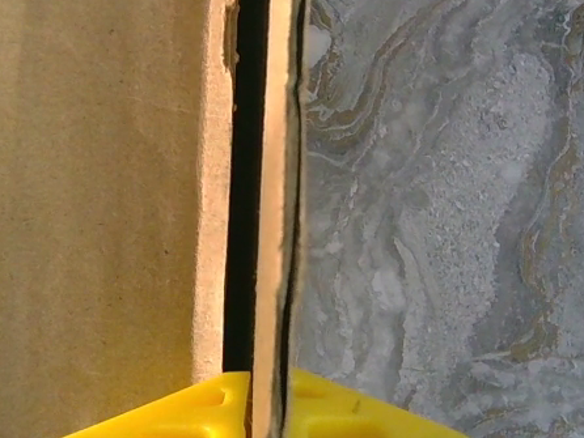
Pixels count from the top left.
Under 10 centimetres from the camera, pixel x=396, y=107? True or false?

False

Find the depth of pixel x=443, y=174.

~27.6 centimetres

Would you say pixel x=151, y=411 or pixel x=485, y=73 is farther from the camera?

Pixel x=485, y=73

